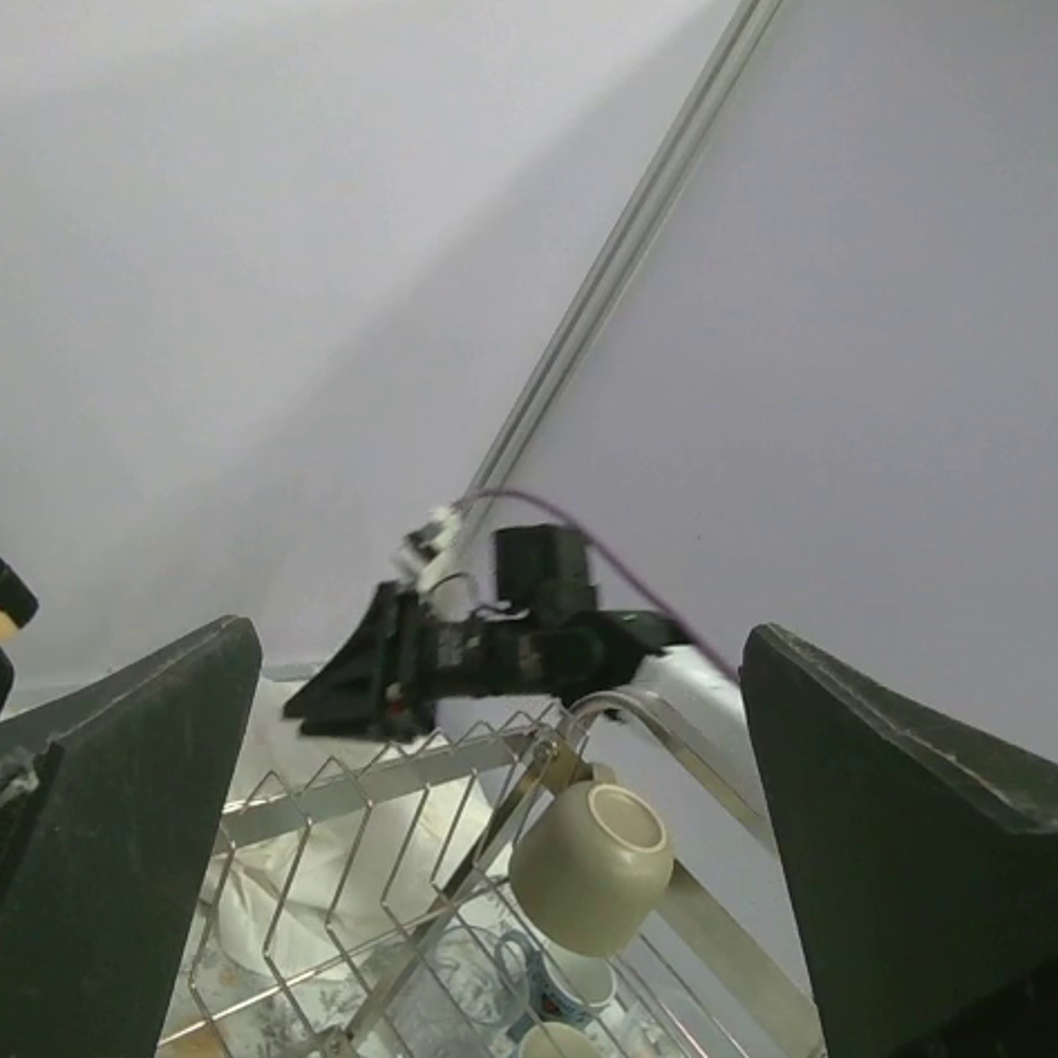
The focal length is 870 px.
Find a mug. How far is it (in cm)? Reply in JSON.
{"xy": [567, 989], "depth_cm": 69.2}
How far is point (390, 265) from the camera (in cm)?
77.1
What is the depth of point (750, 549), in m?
0.828
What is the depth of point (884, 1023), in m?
0.093
